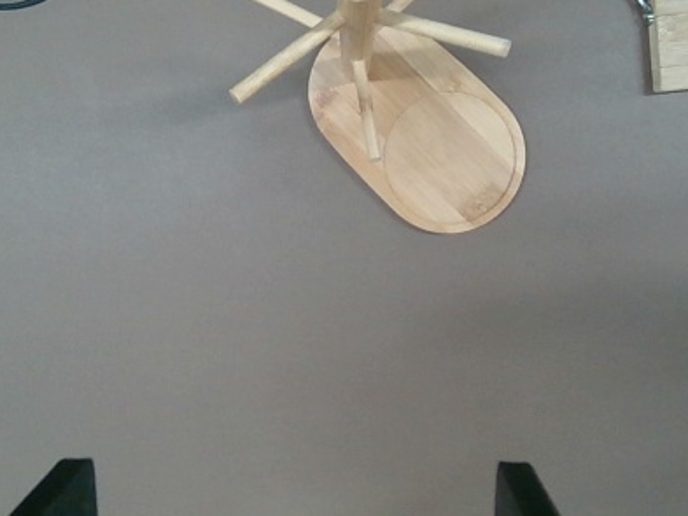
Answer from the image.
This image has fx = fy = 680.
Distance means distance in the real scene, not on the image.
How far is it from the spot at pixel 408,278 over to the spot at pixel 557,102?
211 millimeters or so.
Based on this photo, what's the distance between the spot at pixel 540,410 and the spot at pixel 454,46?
It's about 350 millimeters.
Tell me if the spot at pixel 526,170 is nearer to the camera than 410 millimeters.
No.
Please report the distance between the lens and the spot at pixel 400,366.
Around 646 millimeters.
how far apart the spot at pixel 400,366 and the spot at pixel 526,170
Straight line: 217 millimeters.
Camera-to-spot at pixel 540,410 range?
Looks like 650 millimeters.
